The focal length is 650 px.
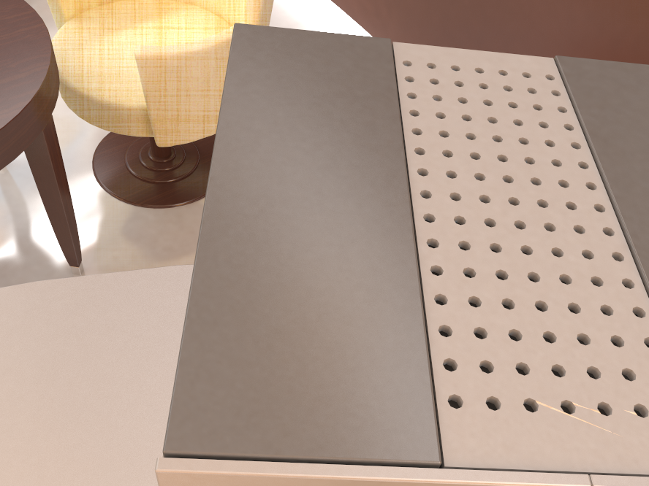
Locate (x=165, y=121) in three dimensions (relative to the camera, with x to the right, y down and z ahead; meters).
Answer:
(-0.44, -0.33, 1.78)

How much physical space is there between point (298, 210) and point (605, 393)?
13cm

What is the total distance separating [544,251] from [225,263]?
13cm

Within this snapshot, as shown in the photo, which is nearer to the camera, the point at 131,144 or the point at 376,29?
the point at 131,144

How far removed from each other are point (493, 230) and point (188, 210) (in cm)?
199

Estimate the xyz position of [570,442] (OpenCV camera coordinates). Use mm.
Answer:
(81, 66, 214)

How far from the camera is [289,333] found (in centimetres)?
23

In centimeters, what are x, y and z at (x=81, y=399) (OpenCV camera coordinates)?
(-21, 14, 56)

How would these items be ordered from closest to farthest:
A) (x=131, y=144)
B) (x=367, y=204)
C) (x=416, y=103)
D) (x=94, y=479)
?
(x=367, y=204), (x=416, y=103), (x=94, y=479), (x=131, y=144)

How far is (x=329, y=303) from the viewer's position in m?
0.24

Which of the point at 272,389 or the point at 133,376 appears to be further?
the point at 133,376

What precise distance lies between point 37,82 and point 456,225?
4.73 ft

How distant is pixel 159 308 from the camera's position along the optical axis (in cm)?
63

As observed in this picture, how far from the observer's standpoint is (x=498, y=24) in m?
2.16

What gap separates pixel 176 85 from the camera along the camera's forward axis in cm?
170

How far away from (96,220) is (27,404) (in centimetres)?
165

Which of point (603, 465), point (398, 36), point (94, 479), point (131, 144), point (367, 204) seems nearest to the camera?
point (603, 465)

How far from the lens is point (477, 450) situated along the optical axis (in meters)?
0.21

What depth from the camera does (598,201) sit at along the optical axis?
0.29 metres

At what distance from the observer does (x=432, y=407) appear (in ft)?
0.70

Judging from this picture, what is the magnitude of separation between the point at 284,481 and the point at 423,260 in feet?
0.34

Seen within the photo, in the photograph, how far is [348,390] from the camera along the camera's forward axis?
22 cm

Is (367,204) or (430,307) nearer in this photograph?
(430,307)
